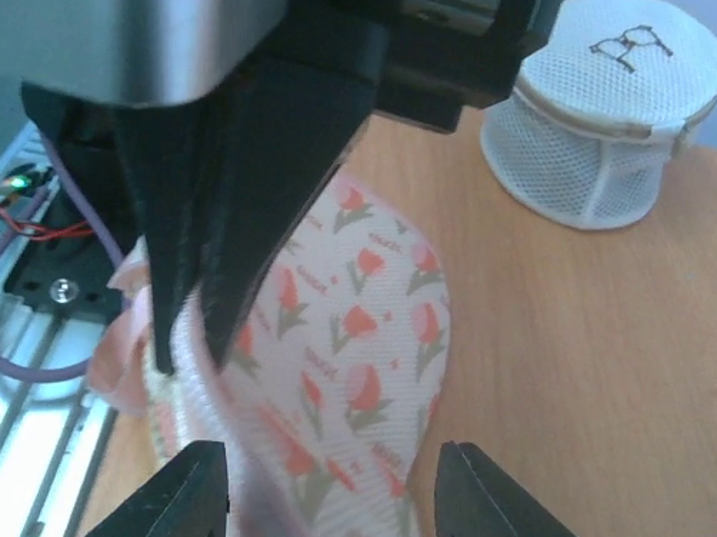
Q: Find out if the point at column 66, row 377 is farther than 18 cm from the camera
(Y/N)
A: Y
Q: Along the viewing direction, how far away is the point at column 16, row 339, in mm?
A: 296
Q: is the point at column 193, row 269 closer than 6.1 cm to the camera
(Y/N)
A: N
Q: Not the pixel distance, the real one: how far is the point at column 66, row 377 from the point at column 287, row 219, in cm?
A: 22.6
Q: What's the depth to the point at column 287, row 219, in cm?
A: 10.9
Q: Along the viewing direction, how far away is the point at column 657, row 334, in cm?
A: 40.4
